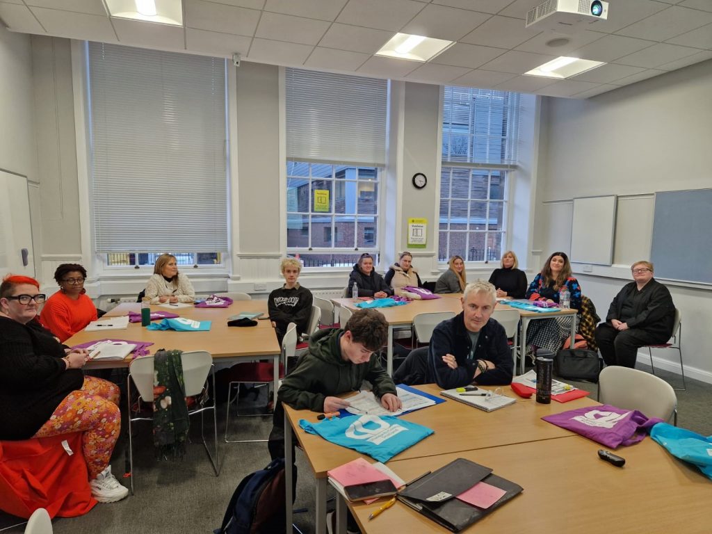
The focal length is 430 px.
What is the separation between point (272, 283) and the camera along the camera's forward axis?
589cm

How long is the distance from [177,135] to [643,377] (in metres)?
5.60

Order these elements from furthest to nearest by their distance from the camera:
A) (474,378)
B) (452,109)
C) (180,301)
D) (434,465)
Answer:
(452,109) → (180,301) → (474,378) → (434,465)

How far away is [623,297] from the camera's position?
189 inches

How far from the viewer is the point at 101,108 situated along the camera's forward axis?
17.4ft

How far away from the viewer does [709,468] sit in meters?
1.49

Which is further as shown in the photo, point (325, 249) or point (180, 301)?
point (325, 249)

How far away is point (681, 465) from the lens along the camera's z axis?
61.2 inches

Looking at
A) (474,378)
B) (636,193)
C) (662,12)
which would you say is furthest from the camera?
(636,193)

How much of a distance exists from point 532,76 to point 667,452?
4.83 m

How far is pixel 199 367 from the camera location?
8.93ft

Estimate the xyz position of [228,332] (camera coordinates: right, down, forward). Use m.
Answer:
(-1.05, 0.53, 3.51)

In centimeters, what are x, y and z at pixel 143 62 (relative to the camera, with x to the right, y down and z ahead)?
(-268, -258, 539)

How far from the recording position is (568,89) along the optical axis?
5766 millimetres

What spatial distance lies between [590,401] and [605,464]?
0.63 m

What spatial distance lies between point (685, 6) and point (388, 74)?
298cm

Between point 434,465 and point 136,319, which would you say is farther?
point 136,319

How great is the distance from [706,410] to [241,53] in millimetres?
5896

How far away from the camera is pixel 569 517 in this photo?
4.17 ft

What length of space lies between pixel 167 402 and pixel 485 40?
167 inches

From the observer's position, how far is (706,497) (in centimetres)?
139

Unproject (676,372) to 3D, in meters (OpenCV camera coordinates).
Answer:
(3.84, 1.26, 5.11)

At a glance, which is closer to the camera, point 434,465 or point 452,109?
point 434,465
